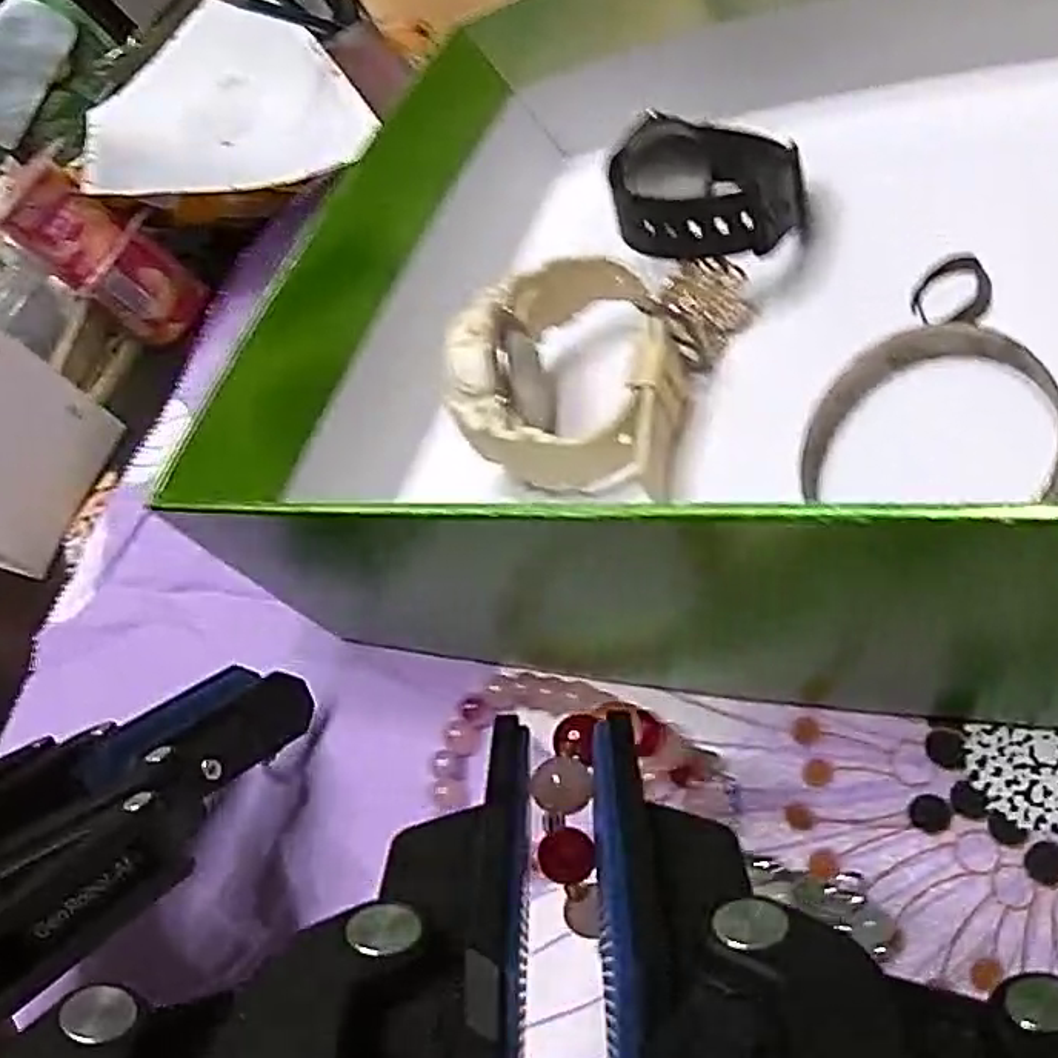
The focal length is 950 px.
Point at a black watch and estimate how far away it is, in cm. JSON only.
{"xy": [662, 165], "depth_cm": 26.7}
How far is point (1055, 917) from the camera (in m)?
0.132
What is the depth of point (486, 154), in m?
0.317
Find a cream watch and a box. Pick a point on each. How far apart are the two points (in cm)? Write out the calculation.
Cream watch: at (500, 394), depth ≈ 23.6 cm
Box: at (1012, 53), depth ≈ 23.8 cm
Difference in the image plane ≈ 18.4 cm
Depth difference = 23.8 - 23.6 = 0.2 cm
Straight-line distance = √(difference in the image plane² + depth difference²) = √(18.4² + 0.2²) = 18.4 cm
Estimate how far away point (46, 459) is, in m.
0.440
